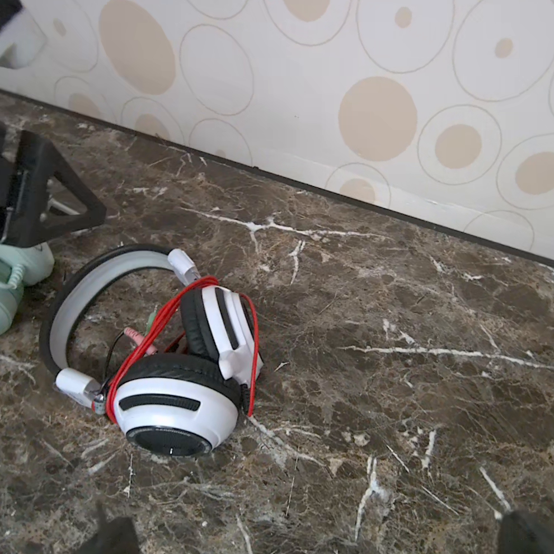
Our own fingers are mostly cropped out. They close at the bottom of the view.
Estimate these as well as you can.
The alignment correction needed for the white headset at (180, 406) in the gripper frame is 4.0 in to the left and 3.7 in down.
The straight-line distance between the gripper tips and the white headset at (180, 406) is 8.3 in.
